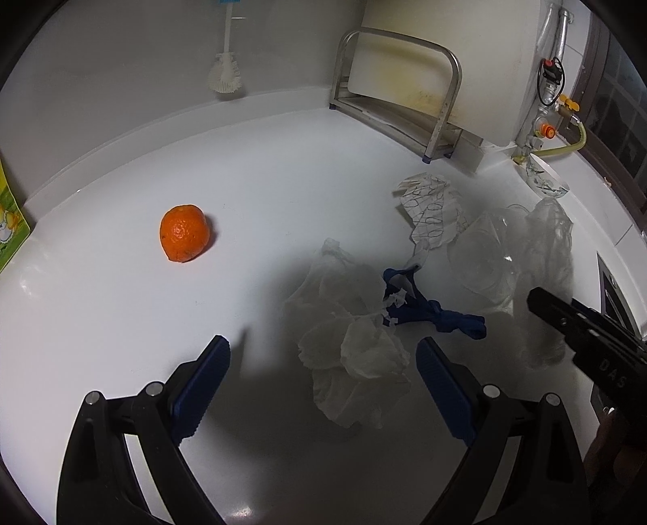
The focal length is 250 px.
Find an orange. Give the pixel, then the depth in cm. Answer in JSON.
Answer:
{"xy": [184, 238], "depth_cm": 14.8}

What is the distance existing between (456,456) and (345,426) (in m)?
0.08

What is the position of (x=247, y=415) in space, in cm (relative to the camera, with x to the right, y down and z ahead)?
(-4.1, 7.7, 11.2)

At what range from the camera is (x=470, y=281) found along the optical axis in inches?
7.03

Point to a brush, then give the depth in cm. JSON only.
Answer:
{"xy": [226, 73], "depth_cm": 23.0}

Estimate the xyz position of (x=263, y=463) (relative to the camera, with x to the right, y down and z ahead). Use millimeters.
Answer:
(-31, 100, 97)

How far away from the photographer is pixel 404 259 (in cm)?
18.8

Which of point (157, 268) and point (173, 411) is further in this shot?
point (157, 268)

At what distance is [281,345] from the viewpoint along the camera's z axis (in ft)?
0.45

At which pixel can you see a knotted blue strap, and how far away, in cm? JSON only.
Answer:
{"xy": [436, 315], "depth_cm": 15.3}

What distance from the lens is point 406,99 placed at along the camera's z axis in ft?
0.89

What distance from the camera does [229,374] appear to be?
12.3cm

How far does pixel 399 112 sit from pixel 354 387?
0.38 metres

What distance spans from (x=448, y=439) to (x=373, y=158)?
29.4 cm

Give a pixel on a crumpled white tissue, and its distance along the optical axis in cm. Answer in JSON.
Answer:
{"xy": [352, 347], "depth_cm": 11.1}

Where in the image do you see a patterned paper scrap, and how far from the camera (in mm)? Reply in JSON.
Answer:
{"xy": [432, 210], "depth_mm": 183}

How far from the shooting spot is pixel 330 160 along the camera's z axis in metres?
0.26

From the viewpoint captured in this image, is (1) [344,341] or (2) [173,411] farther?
(1) [344,341]

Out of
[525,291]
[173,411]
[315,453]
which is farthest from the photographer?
[525,291]

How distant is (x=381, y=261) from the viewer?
18.4 centimetres

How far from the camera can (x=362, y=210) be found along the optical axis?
215 mm

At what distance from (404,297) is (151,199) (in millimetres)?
243
